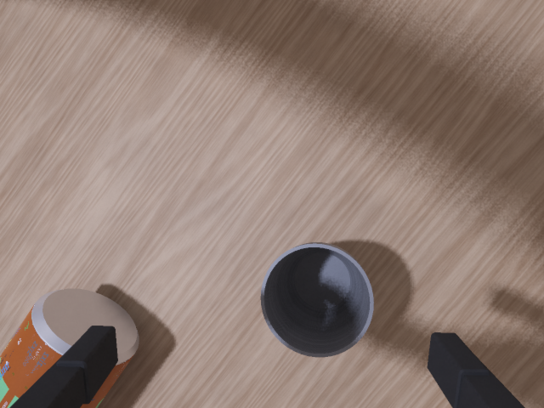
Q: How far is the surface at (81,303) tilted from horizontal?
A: Around 90 degrees
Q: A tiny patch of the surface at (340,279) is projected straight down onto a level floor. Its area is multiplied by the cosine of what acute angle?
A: Around 0 degrees
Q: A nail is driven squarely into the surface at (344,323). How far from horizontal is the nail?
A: Around 8 degrees
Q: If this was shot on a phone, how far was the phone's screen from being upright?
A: Around 79 degrees
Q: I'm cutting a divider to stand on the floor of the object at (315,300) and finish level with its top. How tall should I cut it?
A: Around 6.0cm
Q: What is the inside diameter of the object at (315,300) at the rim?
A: Around 5.6cm
